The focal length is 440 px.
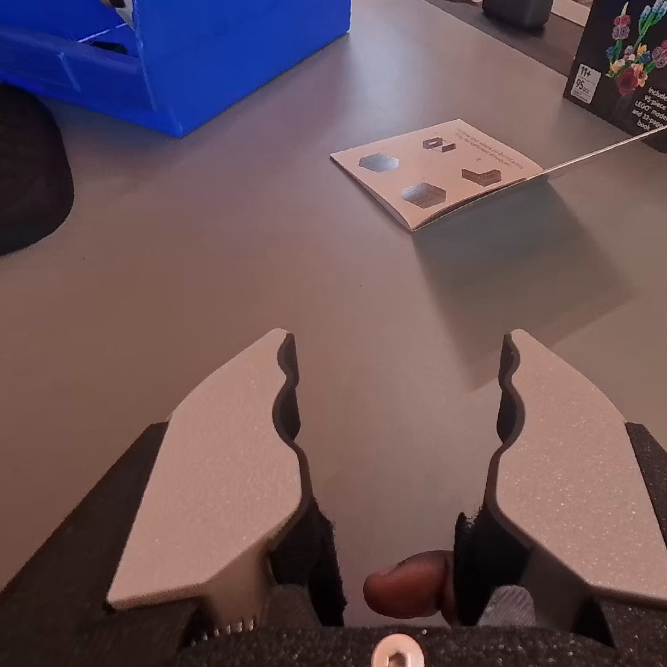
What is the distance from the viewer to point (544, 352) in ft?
0.350

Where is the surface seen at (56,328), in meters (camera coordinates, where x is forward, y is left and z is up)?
(0.233, 0.127, 0.001)

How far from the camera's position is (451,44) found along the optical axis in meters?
0.469

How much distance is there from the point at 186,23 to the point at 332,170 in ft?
0.402

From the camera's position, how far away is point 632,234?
25.6cm

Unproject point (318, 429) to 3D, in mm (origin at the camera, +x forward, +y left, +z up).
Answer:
(185, 5, -41)

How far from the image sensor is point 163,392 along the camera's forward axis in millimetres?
204

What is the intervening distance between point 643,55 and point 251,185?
1.003 ft

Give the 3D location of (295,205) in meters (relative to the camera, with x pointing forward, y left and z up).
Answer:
(0.290, 0.021, 0.079)

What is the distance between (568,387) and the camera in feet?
0.305

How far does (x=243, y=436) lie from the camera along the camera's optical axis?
9.0 centimetres

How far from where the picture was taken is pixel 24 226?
0.887 feet

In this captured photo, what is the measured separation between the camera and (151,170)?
321 mm

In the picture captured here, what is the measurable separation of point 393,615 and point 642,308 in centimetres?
19.9

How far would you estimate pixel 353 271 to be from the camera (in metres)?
0.248
